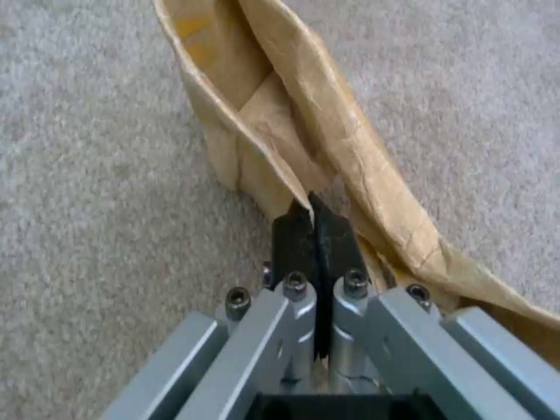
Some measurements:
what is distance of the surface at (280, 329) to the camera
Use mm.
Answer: approximately 77 mm
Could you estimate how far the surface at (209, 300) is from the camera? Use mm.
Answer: approximately 143 mm
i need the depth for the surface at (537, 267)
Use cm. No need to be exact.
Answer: approximately 22 cm
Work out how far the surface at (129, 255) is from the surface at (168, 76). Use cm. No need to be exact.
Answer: approximately 9 cm
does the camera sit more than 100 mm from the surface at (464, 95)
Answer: yes
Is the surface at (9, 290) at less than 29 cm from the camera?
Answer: yes
